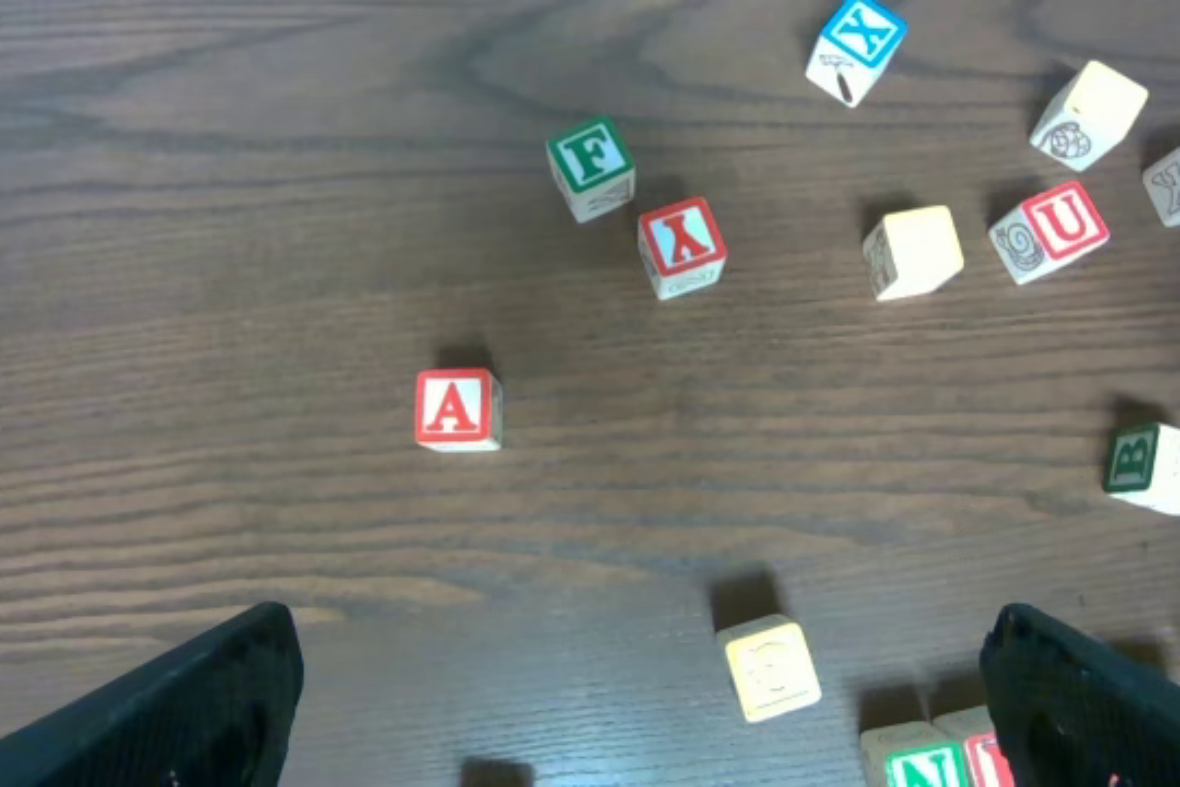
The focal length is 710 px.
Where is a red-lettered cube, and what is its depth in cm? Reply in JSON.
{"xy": [459, 418], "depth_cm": 28.6}
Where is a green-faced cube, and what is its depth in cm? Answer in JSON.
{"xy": [591, 156], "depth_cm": 30.8}
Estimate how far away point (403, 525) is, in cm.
30.9
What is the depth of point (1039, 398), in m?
0.322
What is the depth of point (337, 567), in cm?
30.5
